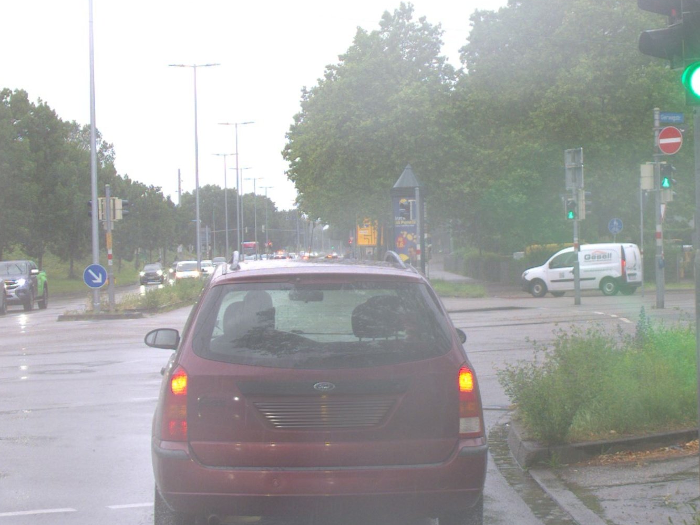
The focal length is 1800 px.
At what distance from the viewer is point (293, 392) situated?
8119mm

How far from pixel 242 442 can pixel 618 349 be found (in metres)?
8.64

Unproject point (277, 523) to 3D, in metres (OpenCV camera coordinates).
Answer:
(-0.33, 1.17, 8.10)

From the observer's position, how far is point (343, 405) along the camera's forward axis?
26.8ft

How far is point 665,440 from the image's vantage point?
12819mm

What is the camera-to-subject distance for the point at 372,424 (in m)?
8.15

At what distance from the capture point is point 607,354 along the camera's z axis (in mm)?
15355

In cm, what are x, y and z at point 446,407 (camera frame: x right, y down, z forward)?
(44, 65, 820)

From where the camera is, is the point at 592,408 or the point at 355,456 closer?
the point at 355,456

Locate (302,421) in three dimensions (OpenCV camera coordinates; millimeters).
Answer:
(-213, 714, 8144)

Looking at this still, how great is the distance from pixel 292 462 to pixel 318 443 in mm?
146

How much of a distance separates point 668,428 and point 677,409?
8.1 inches

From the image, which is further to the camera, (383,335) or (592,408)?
(592,408)

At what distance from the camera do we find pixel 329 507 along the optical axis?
8.08 meters

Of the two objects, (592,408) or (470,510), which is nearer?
(470,510)

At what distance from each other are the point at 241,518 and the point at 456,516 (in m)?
0.98

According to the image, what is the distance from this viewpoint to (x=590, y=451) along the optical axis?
12.5 meters

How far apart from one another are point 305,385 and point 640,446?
521 centimetres

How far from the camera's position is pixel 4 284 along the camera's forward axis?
55198mm

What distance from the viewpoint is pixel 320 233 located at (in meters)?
8.22

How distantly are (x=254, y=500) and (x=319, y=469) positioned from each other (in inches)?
12.8
